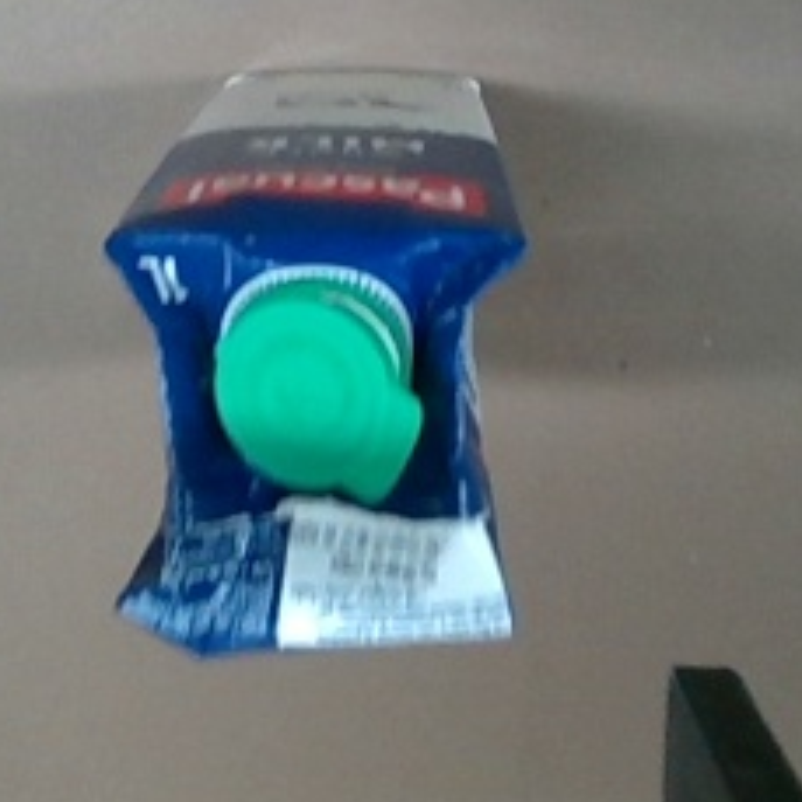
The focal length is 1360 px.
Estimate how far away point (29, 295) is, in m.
0.422
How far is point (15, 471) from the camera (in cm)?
43.6
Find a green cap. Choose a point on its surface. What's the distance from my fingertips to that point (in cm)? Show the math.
Where the fingertips would meet: pixel (268, 741), depth ≈ 16.4 cm
Green cap: pixel (316, 337), depth ≈ 21.0 cm
Forward = object depth − fingertip depth = 21.0 − 16.4 = 4.6 cm
Right of the fingertips ≈ 0.5 cm
Down from the fingertips ≈ -4.5 cm
Distance = √(forward² + right² + down²) = √(4.6² + 0.5² + (-4.5)²) = 6.5 cm
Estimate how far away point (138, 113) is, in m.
0.406
